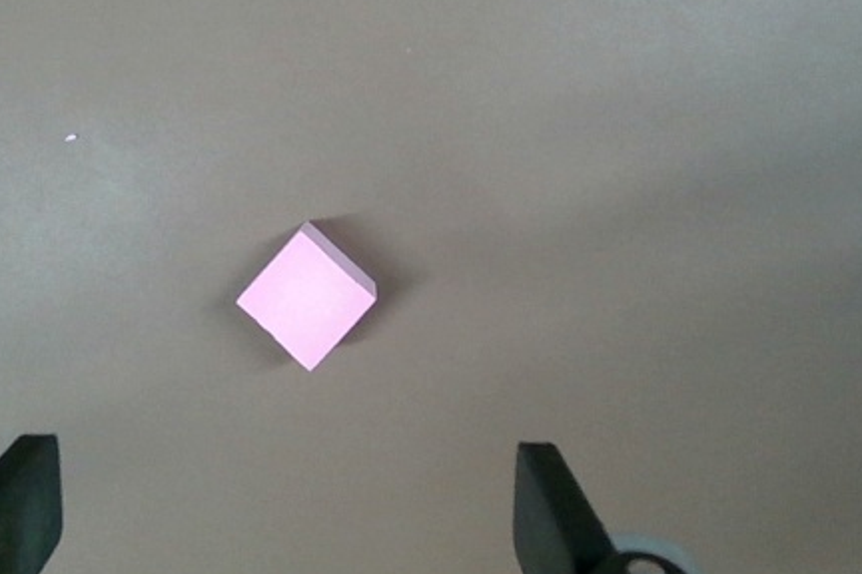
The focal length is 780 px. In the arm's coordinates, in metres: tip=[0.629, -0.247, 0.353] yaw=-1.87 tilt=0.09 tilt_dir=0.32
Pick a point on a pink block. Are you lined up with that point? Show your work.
Pink block: at (312, 291)
Going straight down, the gripper lands at: (347, 286)
Error right in the image ≈ -0.022 m
Error up in the image ≈ -0.004 m
Image right, in the arm's axes = (cos(yaw), sin(yaw)) = (cos(-1.87), sin(-1.87)) = (-0.295, -0.956)
Image up, in the arm's axes = (-sin(yaw), cos(yaw)) = (0.956, -0.295)
Move = error right · image right + error up · image up = -0.022 · (-0.295, -0.956) + (-0.004) · (0.956, -0.295) = (0.003, 0.022) m
New position = tip + move = (0.629, -0.247) + (0.003, 0.022) = (0.632, -0.225) m
Length of the move = √(0.003² + 0.022²) = 0.022 m
Lined up (within 0.02 m)? 0.022 ≥ 0.02, so no
